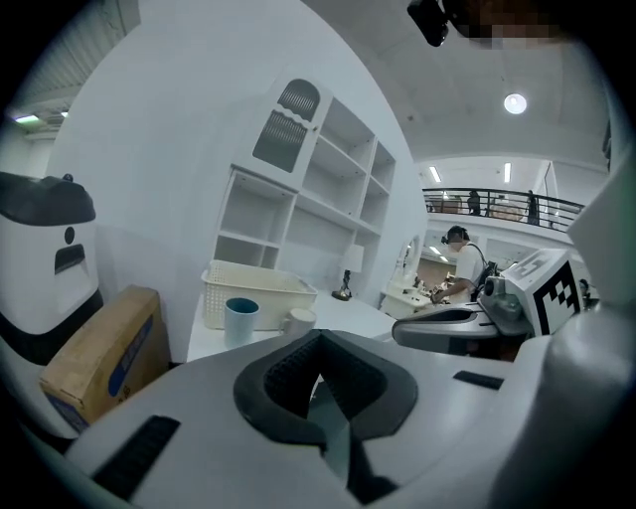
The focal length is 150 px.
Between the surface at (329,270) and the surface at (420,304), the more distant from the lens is the surface at (420,304).
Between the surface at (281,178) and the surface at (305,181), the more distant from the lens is the surface at (305,181).
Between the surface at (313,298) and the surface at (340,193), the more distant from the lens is the surface at (340,193).
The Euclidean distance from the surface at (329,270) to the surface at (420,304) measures 1.169 m.
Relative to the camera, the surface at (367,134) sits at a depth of 0.832 m.
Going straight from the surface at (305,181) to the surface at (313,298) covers 0.740 m.
